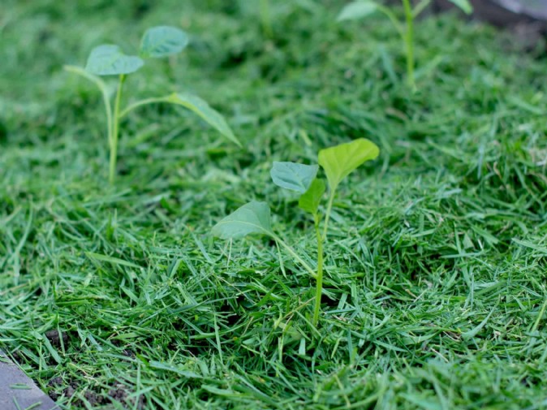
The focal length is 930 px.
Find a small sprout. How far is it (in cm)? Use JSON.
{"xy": [305, 202], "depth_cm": 68.7}
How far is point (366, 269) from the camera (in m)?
0.785
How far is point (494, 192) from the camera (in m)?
0.845
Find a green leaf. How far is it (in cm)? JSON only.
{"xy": [204, 113], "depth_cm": 84.8}
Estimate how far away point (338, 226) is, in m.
0.832
